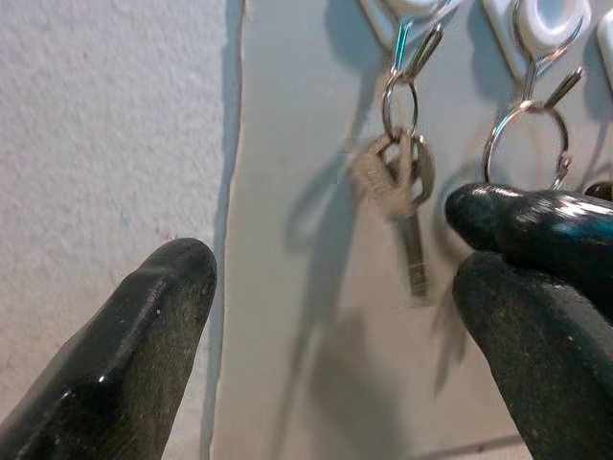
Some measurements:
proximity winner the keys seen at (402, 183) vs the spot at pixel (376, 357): The keys seen at (402, 183).
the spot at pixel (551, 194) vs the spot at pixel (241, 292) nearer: The spot at pixel (551, 194).
